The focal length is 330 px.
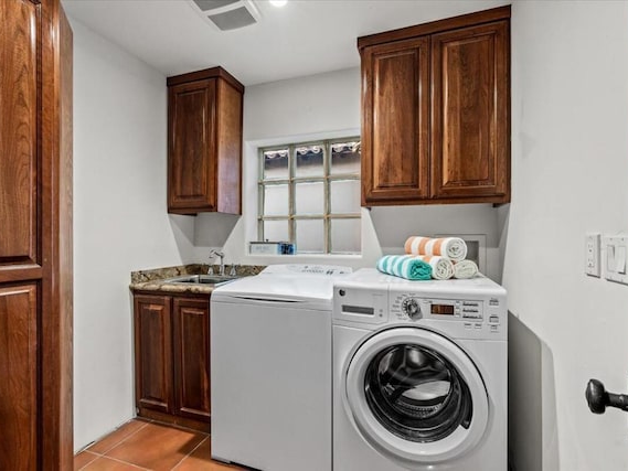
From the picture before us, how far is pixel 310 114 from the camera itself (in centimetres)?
257

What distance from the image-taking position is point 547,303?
1226 millimetres

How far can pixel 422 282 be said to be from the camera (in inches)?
61.9

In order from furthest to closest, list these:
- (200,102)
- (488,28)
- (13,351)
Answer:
1. (200,102)
2. (488,28)
3. (13,351)

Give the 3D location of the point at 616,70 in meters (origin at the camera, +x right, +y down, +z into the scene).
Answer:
(0.69, -0.38, 0.78)

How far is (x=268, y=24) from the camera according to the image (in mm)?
1954

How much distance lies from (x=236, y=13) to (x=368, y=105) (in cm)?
90

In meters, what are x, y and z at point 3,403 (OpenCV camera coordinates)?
(-1.05, 0.57, 1.11)

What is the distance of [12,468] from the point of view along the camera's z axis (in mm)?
1149

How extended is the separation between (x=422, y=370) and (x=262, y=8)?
6.67ft

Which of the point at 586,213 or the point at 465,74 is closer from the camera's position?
the point at 586,213

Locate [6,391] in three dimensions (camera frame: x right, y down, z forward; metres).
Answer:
(-1.05, 0.53, 1.11)

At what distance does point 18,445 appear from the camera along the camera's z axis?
3.80 feet

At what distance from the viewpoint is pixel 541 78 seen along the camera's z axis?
4.41ft

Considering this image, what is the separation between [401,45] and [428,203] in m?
0.96

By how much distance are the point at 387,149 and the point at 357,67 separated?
2.65 feet

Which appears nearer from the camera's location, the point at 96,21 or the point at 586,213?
the point at 586,213

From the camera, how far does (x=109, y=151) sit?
2.12 meters

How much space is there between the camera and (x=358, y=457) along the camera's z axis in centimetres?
152

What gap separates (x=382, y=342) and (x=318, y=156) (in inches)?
69.4

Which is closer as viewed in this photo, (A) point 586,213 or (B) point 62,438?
(A) point 586,213

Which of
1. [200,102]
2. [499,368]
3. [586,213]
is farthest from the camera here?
[200,102]

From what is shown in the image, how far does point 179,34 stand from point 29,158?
51.5 inches
